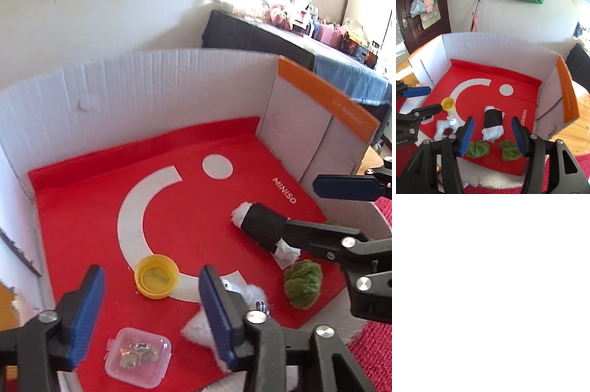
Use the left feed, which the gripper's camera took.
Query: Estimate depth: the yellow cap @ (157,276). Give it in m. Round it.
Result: 0.16
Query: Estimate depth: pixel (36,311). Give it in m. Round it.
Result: 0.11
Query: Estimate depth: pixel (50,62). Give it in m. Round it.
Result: 0.85
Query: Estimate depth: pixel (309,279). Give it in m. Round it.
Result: 0.15
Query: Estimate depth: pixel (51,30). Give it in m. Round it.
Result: 0.74
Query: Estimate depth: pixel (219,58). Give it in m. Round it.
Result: 0.20
